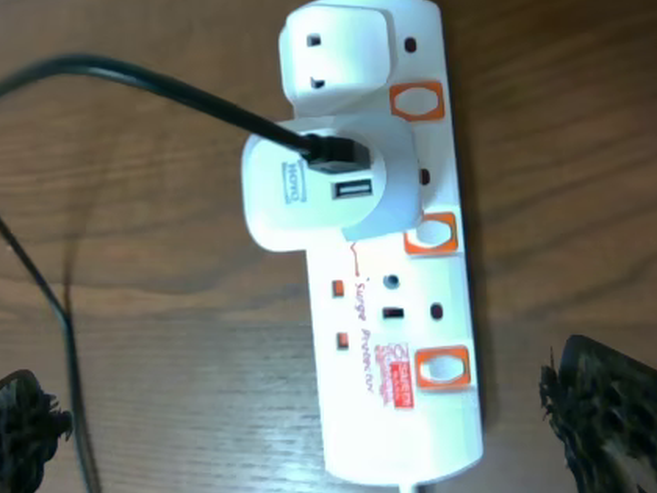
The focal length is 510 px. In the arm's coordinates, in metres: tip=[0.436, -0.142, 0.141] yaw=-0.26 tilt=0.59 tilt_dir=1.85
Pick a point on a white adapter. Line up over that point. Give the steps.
White adapter: at (371, 219)
Spot straight below the gripper: (377, 315)
Error right in the image ≈ 0.002 m
Error up in the image ≈ 0.038 m
Image right, in the arm's axes = (cos(yaw), sin(yaw)) = (cos(-0.26), sin(-0.26)) = (0.966, -0.257)
Image up, in the arm's axes = (-sin(yaw), cos(yaw)) = (0.257, 0.966)
Move = error right * image right + error up * image up = 0.002 * (0.966, -0.257) + 0.038 * (0.257, 0.966) = (0.012, 0.036) m
Target = tip + move = (0.436, -0.142) + (0.012, 0.036) = (0.448, -0.106) m
Length of the move = sqrt(0.012^2 + 0.036^2) = 0.038 m
Already lined up (within 0.02 m)? 0.038 >= 0.02, so no
